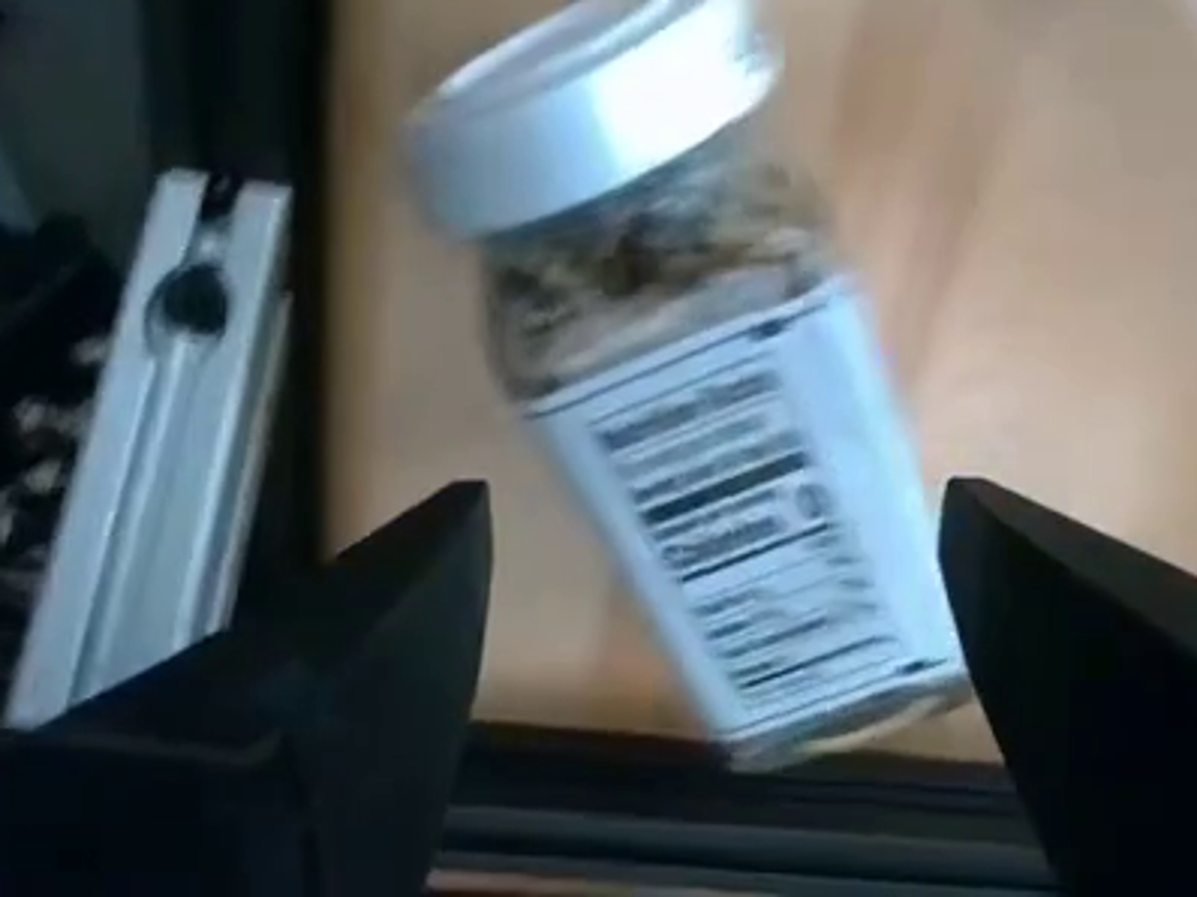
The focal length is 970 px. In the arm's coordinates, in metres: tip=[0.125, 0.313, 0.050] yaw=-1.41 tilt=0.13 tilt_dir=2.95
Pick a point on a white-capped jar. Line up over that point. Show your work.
White-capped jar: at (684, 356)
Spot straight below the gripper: (722, 477)
Offset right in the picture ≈ -0.005 m
Offset up in the picture ≈ 0.017 m
Picture right, in the arm's axes = (cos(yaw), sin(yaw)) = (cos(-1.41), sin(-1.41)) = (0.160, -0.987)
Picture up, in the arm's axes = (-sin(yaw), cos(yaw)) = (0.987, 0.160)
Move = offset right × picture right + offset up × picture up = -0.005 × (0.160, -0.987) + 0.017 × (0.987, 0.160) = (0.016, 0.008) m
New position = tip + move = (0.125, 0.313) + (0.016, 0.008) = (0.141, 0.321) m
Distance to move = √(0.016² + 0.008²) = 0.018 m
Lined up before the move (within 0.02 m)? 0.018 < 0.02, so yes
